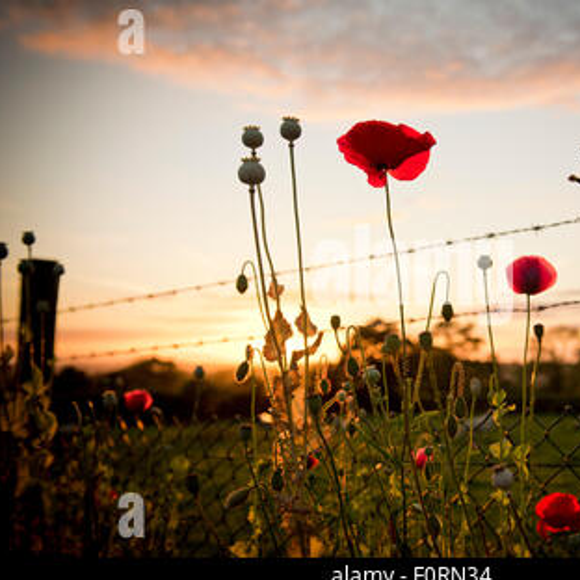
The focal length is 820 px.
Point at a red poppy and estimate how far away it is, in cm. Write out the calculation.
Position in the image: (385, 151)
Edges: (337, 144), (428, 157)
Size in the image = √((428 - 337)² + (157 - 144)²) = 92 px
Physical size ≈ 10.0 cm
Distance from the camera = focal length · physical size / size in the image = 820 · 10.0 / 92 = 89.1 cm
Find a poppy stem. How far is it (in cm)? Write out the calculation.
Position in the image: (303, 305)
Edges: (292, 142), (307, 454)
Size in the image = √((307 - 292)² + (454 - 142)²) = 312 px
Physical size ≈ 32.4 cm
Distance from the camera = focal length · physical size / size in the image = 820 · 32.4 / 312 = 85.2 cm
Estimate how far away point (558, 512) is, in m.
0.91
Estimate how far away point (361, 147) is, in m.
0.89
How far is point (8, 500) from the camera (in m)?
1.29
